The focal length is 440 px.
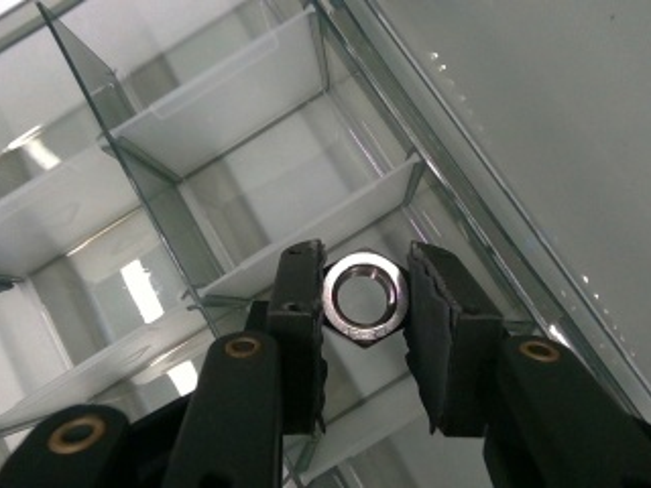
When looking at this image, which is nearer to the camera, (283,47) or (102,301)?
(283,47)

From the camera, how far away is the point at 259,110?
14.1 cm

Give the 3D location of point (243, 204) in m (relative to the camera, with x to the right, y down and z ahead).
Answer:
(-0.028, -0.013, 0.149)

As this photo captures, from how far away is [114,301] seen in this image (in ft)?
0.488

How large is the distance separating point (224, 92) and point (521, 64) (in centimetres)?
9.7

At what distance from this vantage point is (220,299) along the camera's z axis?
11.3 centimetres

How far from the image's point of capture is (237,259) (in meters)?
0.147

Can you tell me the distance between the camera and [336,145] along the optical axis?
0.149 meters

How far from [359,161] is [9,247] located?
11.0 centimetres

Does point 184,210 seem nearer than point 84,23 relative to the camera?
Yes

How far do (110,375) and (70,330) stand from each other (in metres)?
0.036

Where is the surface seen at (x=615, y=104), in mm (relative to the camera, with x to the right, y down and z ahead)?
(93, -45, 141)

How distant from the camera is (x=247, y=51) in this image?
11.2 centimetres

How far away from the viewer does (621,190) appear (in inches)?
5.40

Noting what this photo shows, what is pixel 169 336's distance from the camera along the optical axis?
13.0cm

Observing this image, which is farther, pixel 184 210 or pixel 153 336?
pixel 184 210

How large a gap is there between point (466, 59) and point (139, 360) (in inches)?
5.65
